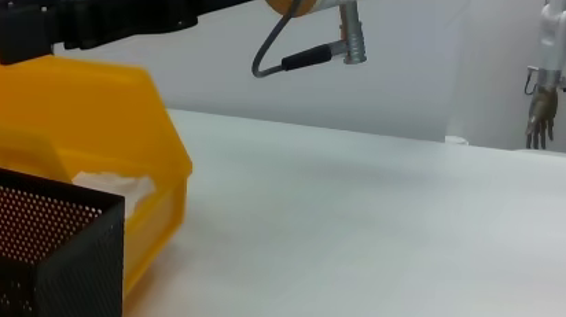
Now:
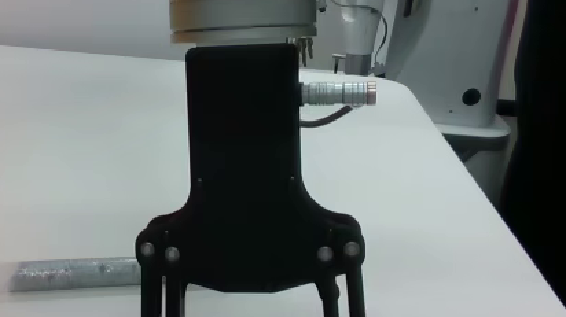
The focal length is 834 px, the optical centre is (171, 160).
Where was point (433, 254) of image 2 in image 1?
out of view
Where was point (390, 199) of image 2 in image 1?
out of view
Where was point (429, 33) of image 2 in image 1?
out of view
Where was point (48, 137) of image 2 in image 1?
[309, 211]
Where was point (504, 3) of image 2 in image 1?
out of view
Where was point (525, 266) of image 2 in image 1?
out of view
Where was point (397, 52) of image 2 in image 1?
out of view
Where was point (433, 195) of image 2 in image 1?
out of view
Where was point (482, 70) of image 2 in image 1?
out of view
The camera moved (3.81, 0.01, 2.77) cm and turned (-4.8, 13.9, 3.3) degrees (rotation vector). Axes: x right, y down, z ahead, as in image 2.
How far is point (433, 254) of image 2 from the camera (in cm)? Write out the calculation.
In image 1: out of view, so can't triangulate
Estimated depth ≈ 49.4 cm
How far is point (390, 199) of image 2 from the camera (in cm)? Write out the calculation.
In image 1: out of view, so can't triangulate
Estimated depth ≈ 55.6 cm
